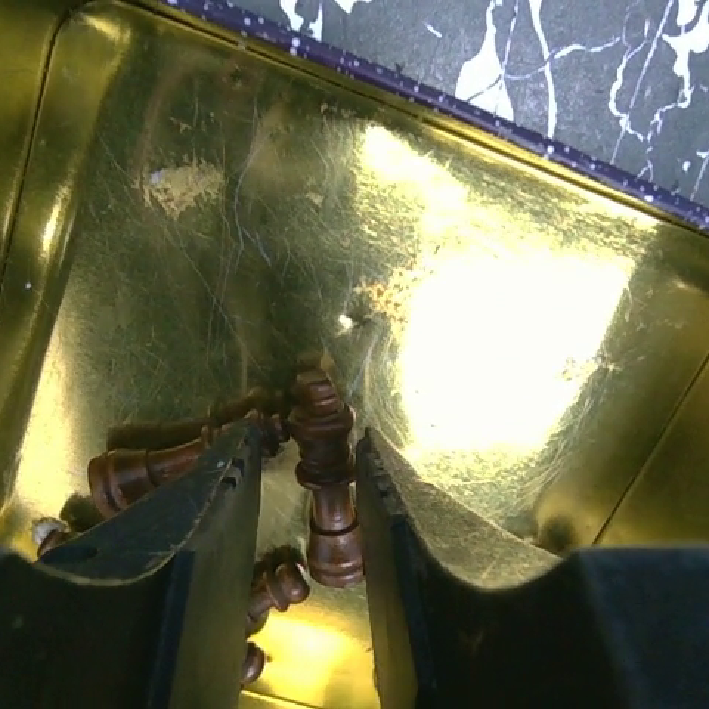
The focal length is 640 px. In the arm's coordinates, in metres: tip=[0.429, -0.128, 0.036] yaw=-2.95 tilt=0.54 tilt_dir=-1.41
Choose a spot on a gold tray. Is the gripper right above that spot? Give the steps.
Gold tray: pixel (195, 213)
Where the gripper would land: (306, 431)
Gap right in the image ≈ -0.025 m
Gap up in the image ≈ 0.050 m
Image right, in the arm's axes = (cos(yaw), sin(yaw)) = (cos(-2.95), sin(-2.95)) = (-0.982, -0.190)
Image up, in the arm's axes = (-sin(yaw), cos(yaw)) = (0.190, -0.982)
Move = gap right · image right + gap up · image up = -0.025 · (-0.982, -0.190) + 0.050 · (0.190, -0.982) = (0.034, -0.044) m
Goal = tip + move = (0.429, -0.128) + (0.034, -0.044) = (0.463, -0.172) m
Distance to move = √(0.034² + (-0.044)²) = 0.056 m
Lined up (within 0.02 m)? 0.056 ≥ 0.02, so no
